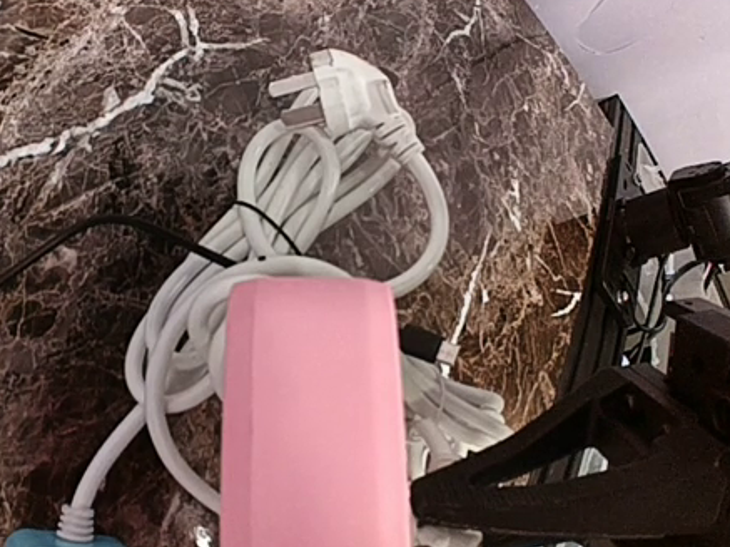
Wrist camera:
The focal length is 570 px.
Depth of point (117, 199) from the viewer? -> 222 millimetres
how far is point (117, 199) from point (92, 168) in real life -> 17 millimetres
What depth does the camera see point (638, 37) at? -> 599 millimetres
Depth-wise, point (22, 303) or point (560, 280): which comes first? -> point (22, 303)
